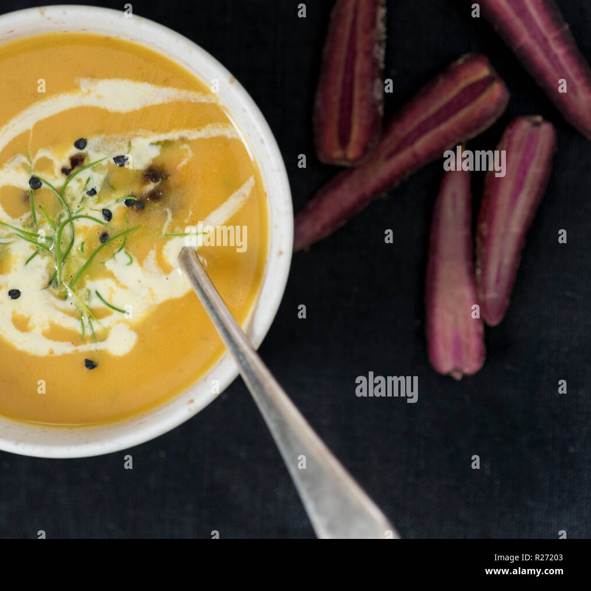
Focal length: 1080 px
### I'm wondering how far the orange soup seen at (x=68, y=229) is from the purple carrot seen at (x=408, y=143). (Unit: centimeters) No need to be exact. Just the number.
14

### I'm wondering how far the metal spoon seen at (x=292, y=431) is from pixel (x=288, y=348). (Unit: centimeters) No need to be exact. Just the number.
13

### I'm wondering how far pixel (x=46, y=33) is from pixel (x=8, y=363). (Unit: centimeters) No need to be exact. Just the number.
12

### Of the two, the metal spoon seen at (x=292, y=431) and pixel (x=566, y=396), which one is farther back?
pixel (x=566, y=396)

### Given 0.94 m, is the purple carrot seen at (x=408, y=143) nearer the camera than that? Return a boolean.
true

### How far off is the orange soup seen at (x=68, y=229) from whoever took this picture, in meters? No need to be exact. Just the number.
0.38

